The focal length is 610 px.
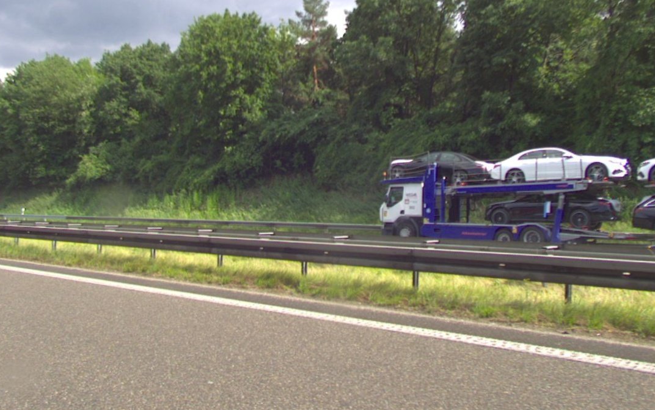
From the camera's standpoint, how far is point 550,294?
25.5 ft

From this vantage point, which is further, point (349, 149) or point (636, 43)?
point (349, 149)

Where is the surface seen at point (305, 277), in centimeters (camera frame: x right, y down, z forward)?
(-34, 107, 935)

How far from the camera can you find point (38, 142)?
6606cm

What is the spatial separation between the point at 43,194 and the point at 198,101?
2895cm

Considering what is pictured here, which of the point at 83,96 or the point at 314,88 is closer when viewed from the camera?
the point at 314,88

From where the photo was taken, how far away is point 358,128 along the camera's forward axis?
147 feet

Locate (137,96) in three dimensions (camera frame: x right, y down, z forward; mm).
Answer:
(-20029, -11112, 62561)

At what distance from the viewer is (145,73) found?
205ft

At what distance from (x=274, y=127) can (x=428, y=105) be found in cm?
1151

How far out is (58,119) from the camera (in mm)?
64638

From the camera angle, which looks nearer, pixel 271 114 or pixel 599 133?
pixel 599 133

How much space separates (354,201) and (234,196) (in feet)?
41.9

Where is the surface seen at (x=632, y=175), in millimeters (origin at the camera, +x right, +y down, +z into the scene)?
(10567, -1004, 22200)

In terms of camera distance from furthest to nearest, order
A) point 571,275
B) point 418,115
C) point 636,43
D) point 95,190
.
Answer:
point 95,190, point 418,115, point 636,43, point 571,275

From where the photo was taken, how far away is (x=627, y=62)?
31.0 meters

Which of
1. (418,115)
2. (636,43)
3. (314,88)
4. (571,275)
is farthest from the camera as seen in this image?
(314,88)

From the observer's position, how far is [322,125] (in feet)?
153

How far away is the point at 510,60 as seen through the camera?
34.7 metres

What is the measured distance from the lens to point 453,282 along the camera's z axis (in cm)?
852

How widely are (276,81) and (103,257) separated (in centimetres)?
3988

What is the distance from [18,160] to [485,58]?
54711 mm

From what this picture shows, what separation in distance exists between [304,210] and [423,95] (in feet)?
40.7
